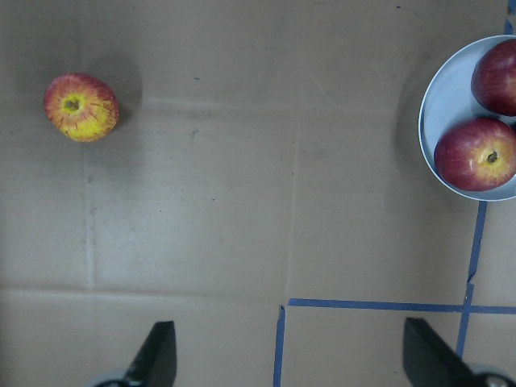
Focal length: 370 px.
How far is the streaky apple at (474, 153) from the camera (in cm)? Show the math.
Actual span: about 7.6 cm
Endpoints: (474, 118), (474, 190)
Span in the image = 190 - 118 = 72 px
Distance = focal length * actual span / span in the image = 370 * 7.6 / 72 = 39.1 cm
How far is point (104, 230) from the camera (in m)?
0.460
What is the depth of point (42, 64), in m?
0.426
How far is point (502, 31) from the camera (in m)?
0.421
